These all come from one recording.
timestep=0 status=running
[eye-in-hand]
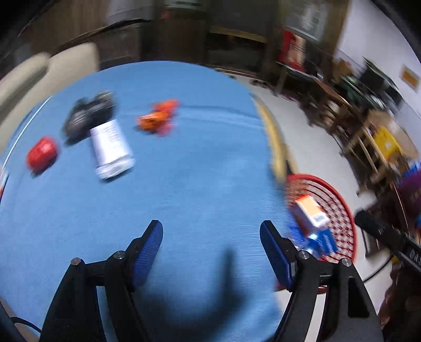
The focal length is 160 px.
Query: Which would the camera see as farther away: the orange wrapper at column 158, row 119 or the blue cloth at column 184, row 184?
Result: the orange wrapper
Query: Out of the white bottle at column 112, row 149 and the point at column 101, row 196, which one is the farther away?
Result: the white bottle at column 112, row 149
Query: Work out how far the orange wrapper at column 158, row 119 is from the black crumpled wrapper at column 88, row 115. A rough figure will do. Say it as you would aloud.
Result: five inches
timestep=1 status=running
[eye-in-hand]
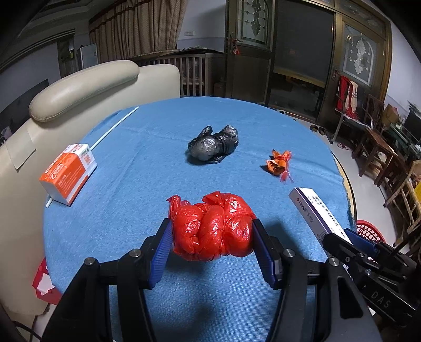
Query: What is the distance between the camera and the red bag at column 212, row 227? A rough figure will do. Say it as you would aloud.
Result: four inches
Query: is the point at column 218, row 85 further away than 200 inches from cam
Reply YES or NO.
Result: NO
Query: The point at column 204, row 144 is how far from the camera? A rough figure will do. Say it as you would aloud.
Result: thirteen inches
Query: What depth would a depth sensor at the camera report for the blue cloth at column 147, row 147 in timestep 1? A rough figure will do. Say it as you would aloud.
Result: fifteen inches
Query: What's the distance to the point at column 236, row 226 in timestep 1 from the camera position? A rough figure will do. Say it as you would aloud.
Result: four inches
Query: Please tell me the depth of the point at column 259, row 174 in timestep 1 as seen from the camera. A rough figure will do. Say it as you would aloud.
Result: thirteen inches
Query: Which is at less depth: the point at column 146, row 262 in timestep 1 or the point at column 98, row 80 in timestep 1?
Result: the point at column 146, row 262 in timestep 1
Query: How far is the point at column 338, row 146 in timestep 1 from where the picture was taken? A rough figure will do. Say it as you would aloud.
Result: sixty-six inches
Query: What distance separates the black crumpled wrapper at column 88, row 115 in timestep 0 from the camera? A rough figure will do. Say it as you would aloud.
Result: eight inches
